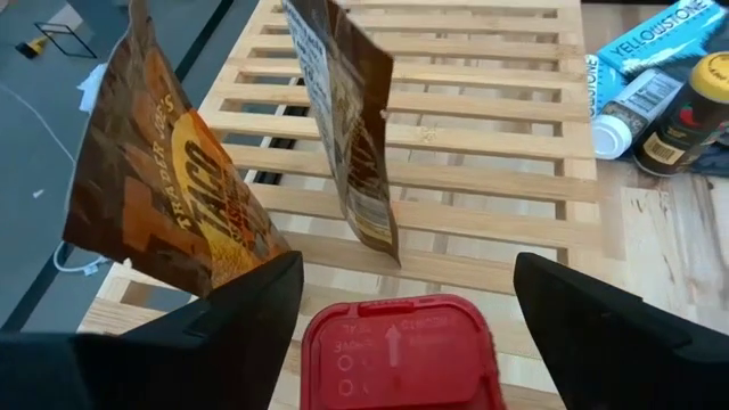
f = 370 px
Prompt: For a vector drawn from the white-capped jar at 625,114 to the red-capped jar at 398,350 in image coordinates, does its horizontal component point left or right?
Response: left

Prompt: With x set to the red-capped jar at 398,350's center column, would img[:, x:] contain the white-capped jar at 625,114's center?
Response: yes

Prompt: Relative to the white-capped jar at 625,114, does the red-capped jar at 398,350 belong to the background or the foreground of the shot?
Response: the foreground

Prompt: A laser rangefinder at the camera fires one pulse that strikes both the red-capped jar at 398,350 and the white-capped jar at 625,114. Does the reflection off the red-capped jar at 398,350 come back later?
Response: no

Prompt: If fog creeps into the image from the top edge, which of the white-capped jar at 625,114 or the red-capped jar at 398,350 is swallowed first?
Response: the white-capped jar

